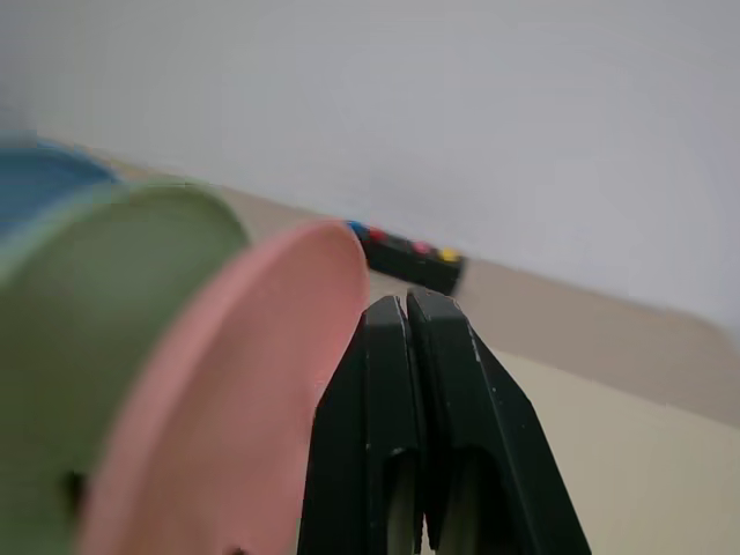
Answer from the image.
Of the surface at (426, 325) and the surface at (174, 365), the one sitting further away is the surface at (174, 365).
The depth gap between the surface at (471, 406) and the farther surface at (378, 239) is 51.5 cm.
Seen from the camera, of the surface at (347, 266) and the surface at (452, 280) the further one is the surface at (452, 280).
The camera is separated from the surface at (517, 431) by 6.1 cm.
